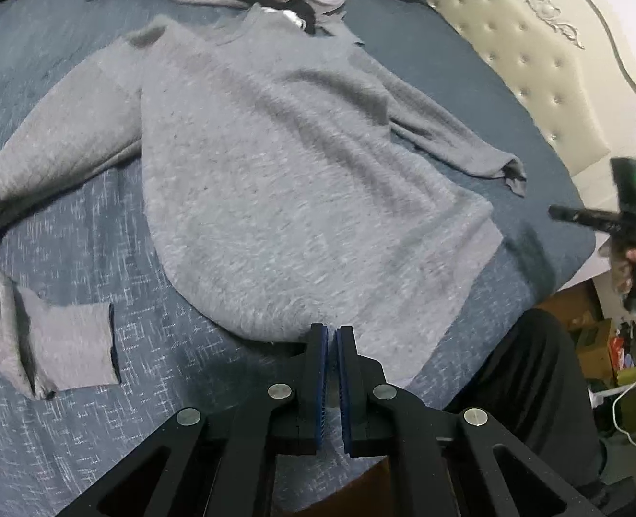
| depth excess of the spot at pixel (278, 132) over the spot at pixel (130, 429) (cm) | 13.3 |
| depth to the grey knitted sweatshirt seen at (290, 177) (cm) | 27.8 |
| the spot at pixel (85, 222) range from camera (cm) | 18.9 |
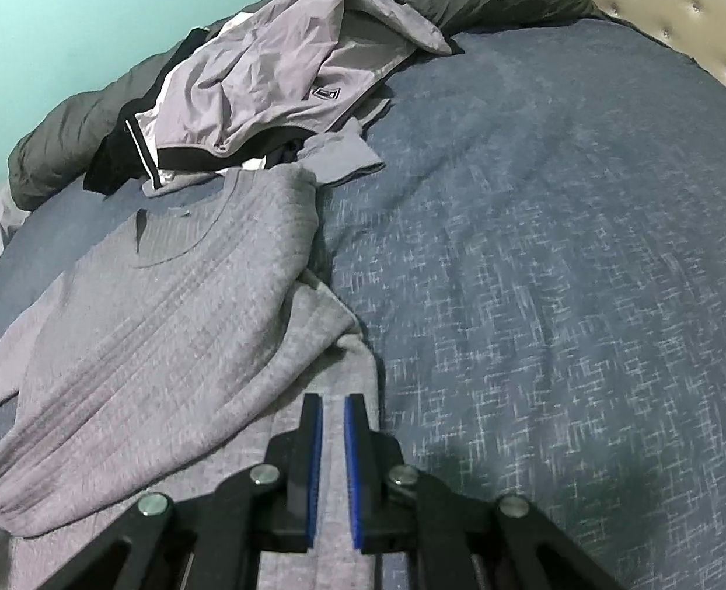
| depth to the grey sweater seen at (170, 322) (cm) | 27.9 |
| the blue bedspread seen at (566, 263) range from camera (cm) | 23.5 |
